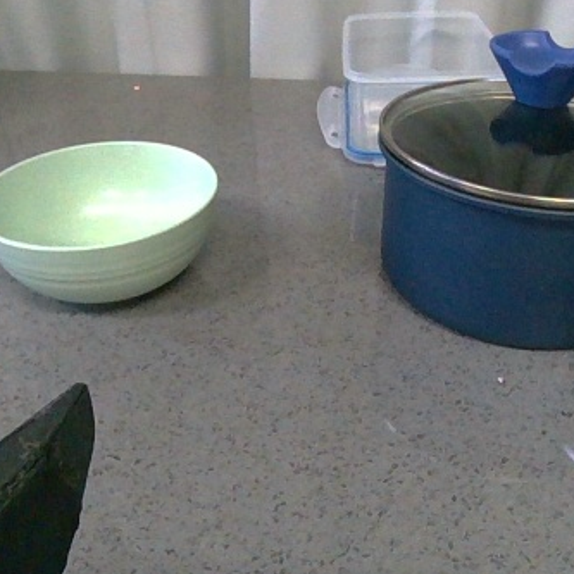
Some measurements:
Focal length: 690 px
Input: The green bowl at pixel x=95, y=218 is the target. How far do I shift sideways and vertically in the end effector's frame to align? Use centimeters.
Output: 14.5 cm to the left, 13.4 cm down
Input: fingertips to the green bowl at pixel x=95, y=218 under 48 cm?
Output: Yes
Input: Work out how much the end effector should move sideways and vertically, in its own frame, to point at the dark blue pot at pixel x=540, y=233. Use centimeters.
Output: 9.6 cm to the right, 7.9 cm down
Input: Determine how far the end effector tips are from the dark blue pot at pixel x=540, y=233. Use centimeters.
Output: Around 23.3 cm
